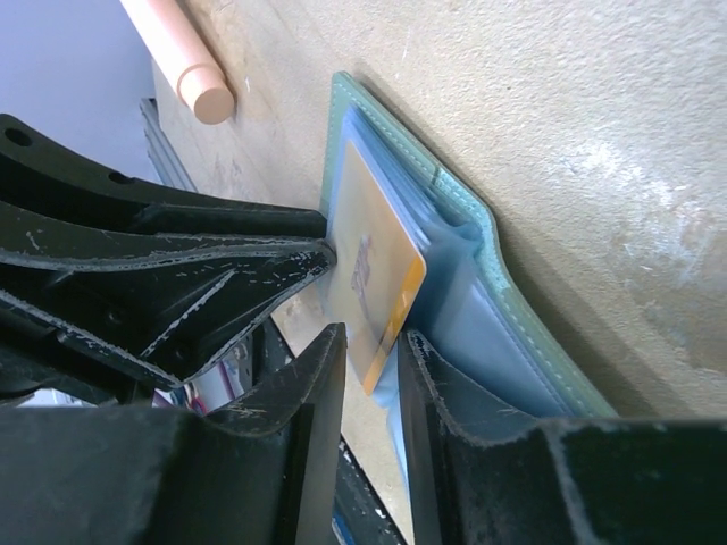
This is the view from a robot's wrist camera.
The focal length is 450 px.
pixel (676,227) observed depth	0.081 meters
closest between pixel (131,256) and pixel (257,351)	pixel (131,256)
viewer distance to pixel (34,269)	0.138 meters
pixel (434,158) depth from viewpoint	0.126 meters
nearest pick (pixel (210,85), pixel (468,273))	pixel (468,273)
